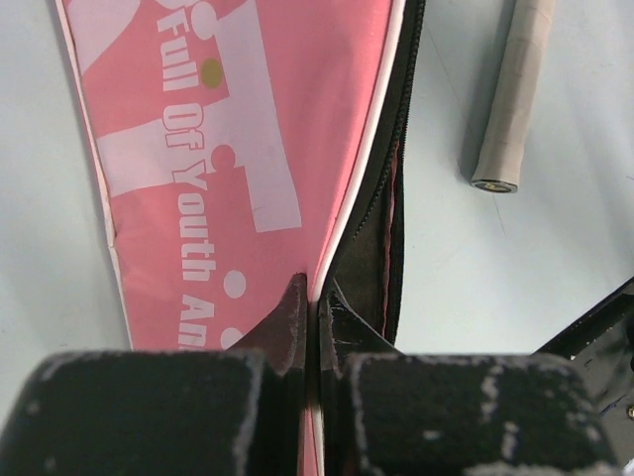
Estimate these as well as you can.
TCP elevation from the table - 0.085m
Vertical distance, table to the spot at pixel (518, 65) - 0.018m
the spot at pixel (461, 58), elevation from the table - 0.000m
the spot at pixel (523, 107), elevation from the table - 0.022m
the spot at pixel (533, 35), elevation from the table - 0.020m
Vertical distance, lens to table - 0.226m
